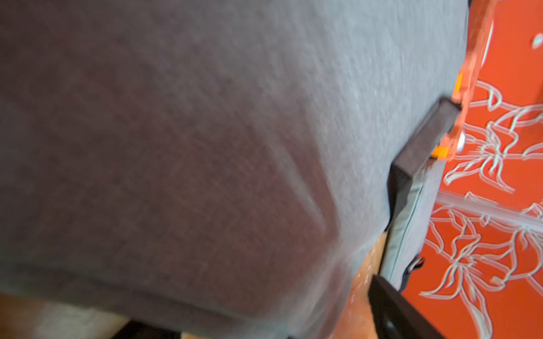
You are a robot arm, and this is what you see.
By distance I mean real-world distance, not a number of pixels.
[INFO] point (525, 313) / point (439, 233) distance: 26.7 centimetres.
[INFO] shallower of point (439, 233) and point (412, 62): Point (412, 62).
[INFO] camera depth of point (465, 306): 66.5 centimetres.
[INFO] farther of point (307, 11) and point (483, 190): Point (483, 190).
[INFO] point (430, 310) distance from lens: 69.8 centimetres.
